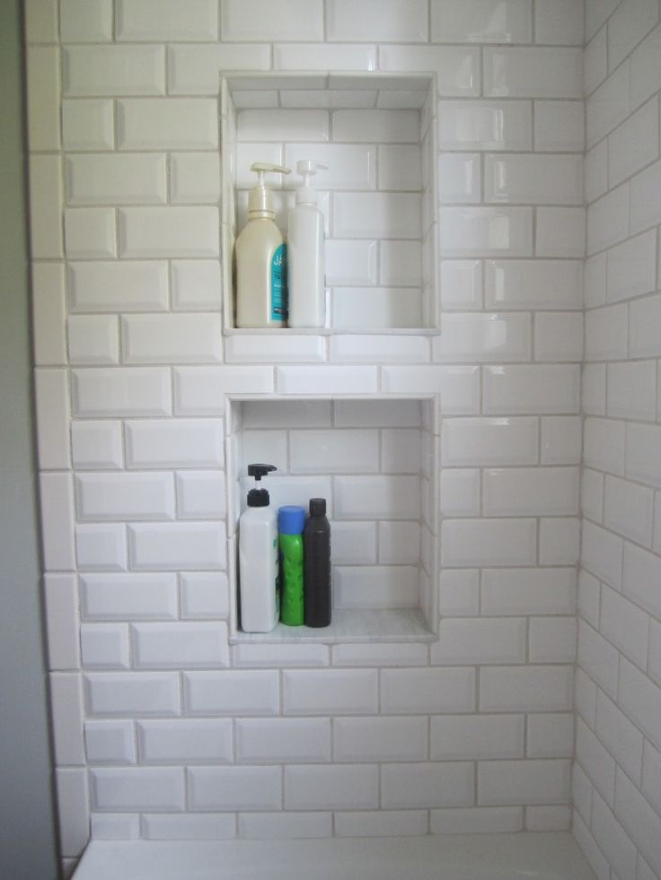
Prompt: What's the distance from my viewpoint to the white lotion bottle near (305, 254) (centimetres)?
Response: 111.6 cm

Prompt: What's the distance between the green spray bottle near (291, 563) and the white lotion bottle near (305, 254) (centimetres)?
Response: 47.3 cm

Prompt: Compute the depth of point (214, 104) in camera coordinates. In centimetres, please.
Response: 109.1 cm

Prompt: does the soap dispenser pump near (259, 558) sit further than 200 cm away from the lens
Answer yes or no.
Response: No

